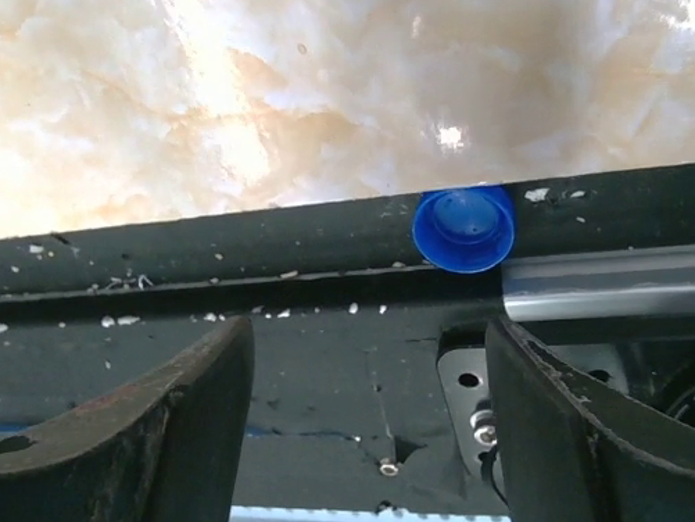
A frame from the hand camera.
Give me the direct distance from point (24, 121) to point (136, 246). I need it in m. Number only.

0.059

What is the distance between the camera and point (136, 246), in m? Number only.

0.229

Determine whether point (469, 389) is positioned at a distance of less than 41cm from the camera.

Yes.

